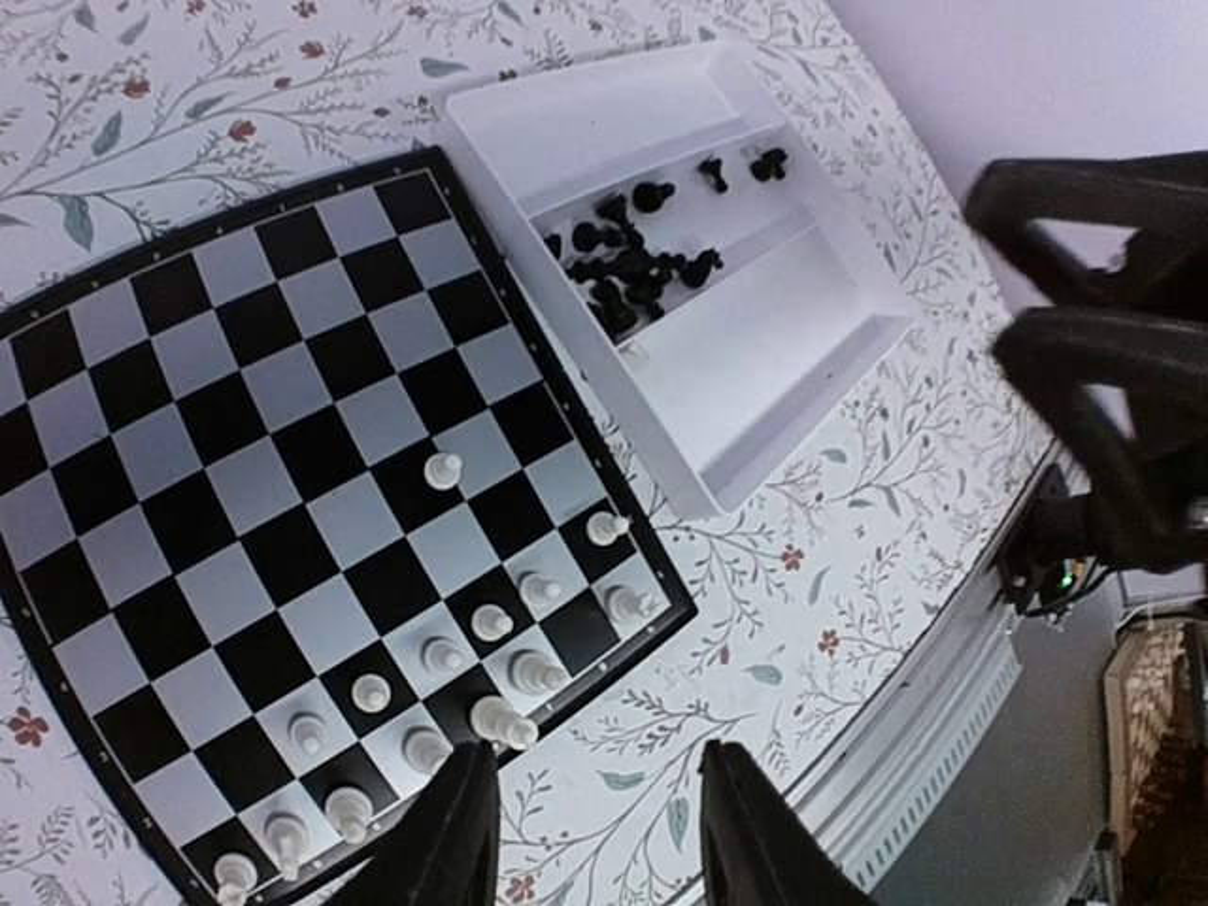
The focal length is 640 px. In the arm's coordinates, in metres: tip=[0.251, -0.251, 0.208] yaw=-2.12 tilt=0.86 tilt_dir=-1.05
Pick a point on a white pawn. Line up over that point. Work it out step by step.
White pawn: pixel (535, 674)
Spot straight below the gripper: (394, 676)
Gap right in the image ~ 0.056 m
Gap up in the image ~ 0.003 m
Image right, in the arm's axes = (cos(yaw), sin(yaw)) = (cos(-2.12), sin(-2.12)) = (-0.522, -0.853)
Image up, in the arm's axes = (-sin(yaw), cos(yaw)) = (0.853, -0.522)
Move = gap right * image right + gap up * image up = 0.056 * (-0.522, -0.853) + 0.003 * (0.853, -0.522) = (-0.027, -0.049) m
New position = tip + move = (0.251, -0.251) + (-0.027, -0.049) = (0.224, -0.300) m
Length of the move = sqrt((-0.027)**2 + (-0.049)**2) = 0.056 m
Lined up before moving (within 0.02 m)? 0.056 >= 0.02, so no
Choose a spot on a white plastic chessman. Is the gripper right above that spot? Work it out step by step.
White plastic chessman: pixel (350, 810)
Spot straight below the gripper: (394, 676)
Gap right in the image ~ -0.020 m
Gap up in the image ~ -0.057 m
Image right, in the arm's axes = (cos(yaw), sin(yaw)) = (cos(-2.12), sin(-2.12)) = (-0.522, -0.853)
Image up, in the arm's axes = (-sin(yaw), cos(yaw)) = (0.853, -0.522)
Move = gap right * image right + gap up * image up = -0.020 * (-0.522, -0.853) + (-0.057) * (0.853, -0.522) = (-0.038, 0.047) m
New position = tip + move = (0.251, -0.251) + (-0.038, 0.047) = (0.213, -0.204) m
Length of the move = sqrt((-0.038)**2 + 0.047**2) = 0.060 m
Lined up (within 0.02 m)? 0.060 >= 0.02, so no
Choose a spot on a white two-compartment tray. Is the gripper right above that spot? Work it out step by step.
White two-compartment tray: pixel (723, 385)
Spot straight below the gripper: (394, 676)
Gap right in the image ~ 0.184 m
Gap up in the image ~ 0.162 m
Image right, in the arm's axes = (cos(yaw), sin(yaw)) = (cos(-2.12), sin(-2.12)) = (-0.522, -0.853)
Image up, in the arm's axes = (-sin(yaw), cos(yaw)) = (0.853, -0.522)
Move = gap right * image right + gap up * image up = 0.184 * (-0.522, -0.853) + 0.162 * (0.853, -0.522) = (0.042, -0.242) m
New position = tip + move = (0.251, -0.251) + (0.042, -0.242) = (0.293, -0.493) m
Length of the move = sqrt(0.042**2 + (-0.242)**2) = 0.246 m
Lined up (within 0.02 m)? 0.246 >= 0.02, so no
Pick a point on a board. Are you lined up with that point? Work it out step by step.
Board: pixel (233, 397)
Spot straight below the gripper: (394, 676)
Gap right in the image ~ -0.078 m
Gap up in the image ~ 0.109 m
Image right, in the arm's axes = (cos(yaw), sin(yaw)) = (cos(-2.12), sin(-2.12)) = (-0.522, -0.853)
Image up, in the arm's axes = (-sin(yaw), cos(yaw)) = (0.853, -0.522)
Move = gap right * image right + gap up * image up = -0.078 * (-0.522, -0.853) + 0.109 * (0.853, -0.522) = (0.134, 0.010) m
New position = tip + move = (0.251, -0.251) + (0.134, 0.010) = (0.385, -0.241) m
Length of the move = sqrt(0.134**2 + 0.010**2) = 0.134 m
Lined up (within 0.02 m)? 0.134 >= 0.02, so no
